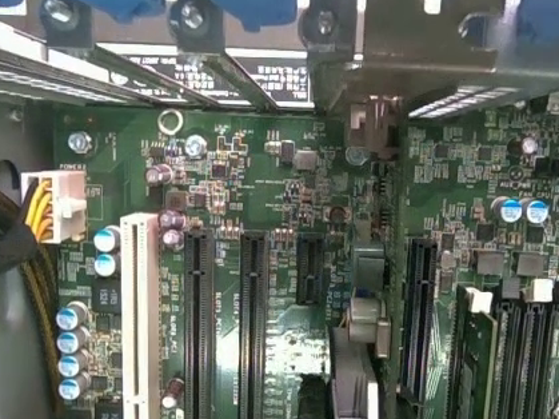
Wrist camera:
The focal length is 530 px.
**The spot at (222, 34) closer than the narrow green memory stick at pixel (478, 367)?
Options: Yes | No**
Yes

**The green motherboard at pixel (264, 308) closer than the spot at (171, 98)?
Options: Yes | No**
No

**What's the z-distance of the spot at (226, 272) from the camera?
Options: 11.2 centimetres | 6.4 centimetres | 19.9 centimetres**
19.9 centimetres

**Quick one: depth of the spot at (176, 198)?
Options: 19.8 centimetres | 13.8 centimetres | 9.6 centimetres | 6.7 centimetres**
19.8 centimetres

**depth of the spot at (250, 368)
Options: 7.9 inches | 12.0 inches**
7.9 inches

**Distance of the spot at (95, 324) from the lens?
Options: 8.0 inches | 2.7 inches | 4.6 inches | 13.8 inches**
8.0 inches

